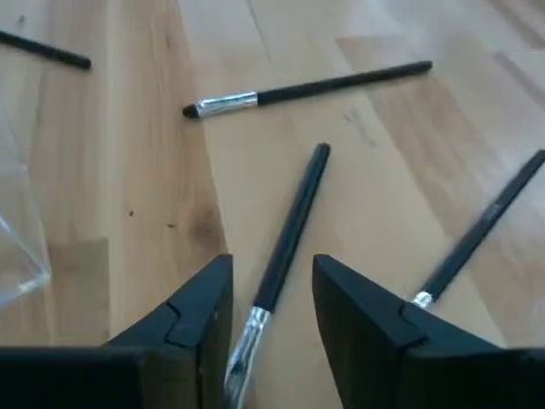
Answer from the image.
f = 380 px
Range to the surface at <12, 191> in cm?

14.4

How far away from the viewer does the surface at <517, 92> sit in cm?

21.6

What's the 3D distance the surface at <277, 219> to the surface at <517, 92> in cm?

16.0

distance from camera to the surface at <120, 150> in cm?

16.2

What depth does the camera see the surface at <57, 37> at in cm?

20.2

